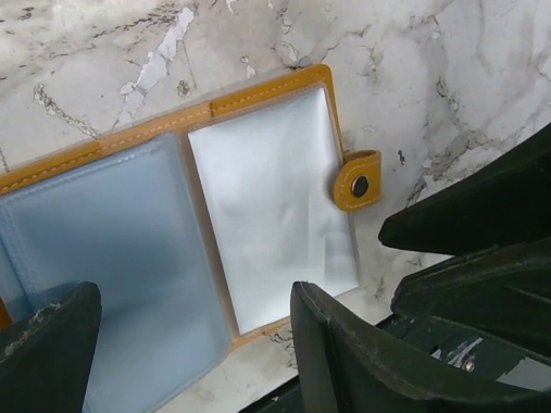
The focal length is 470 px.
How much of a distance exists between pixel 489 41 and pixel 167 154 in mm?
229

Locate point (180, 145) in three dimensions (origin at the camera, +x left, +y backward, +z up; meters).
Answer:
(0.034, -0.165, 0.022)

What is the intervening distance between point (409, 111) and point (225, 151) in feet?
0.41

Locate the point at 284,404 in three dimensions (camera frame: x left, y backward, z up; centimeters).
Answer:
(-0.4, -23.7, -10.1)

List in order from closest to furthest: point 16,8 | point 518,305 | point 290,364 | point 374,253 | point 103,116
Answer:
point 16,8 < point 103,116 < point 518,305 < point 290,364 < point 374,253

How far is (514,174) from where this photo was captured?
188 millimetres

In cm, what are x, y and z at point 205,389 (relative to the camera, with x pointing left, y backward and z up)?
(3.0, -19.8, -8.0)

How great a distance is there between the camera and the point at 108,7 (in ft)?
0.47

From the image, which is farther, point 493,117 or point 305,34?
point 493,117

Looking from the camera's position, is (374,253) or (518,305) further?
(374,253)

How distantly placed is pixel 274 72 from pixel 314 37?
1.04 inches

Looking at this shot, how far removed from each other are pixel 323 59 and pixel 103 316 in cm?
13.9

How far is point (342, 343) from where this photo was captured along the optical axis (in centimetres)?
9.4

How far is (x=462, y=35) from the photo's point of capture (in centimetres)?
27.9

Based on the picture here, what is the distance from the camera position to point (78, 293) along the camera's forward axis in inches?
4.79

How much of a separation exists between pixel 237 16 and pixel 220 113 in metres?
0.04

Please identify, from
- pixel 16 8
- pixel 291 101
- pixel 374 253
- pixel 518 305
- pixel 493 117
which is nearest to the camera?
pixel 16 8

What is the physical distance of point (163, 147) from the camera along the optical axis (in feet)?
0.52

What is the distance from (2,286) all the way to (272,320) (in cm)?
11.5

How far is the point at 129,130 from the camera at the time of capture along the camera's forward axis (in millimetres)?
153

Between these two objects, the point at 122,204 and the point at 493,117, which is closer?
the point at 122,204

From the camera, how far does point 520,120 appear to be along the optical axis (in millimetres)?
347

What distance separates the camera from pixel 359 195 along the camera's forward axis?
215mm
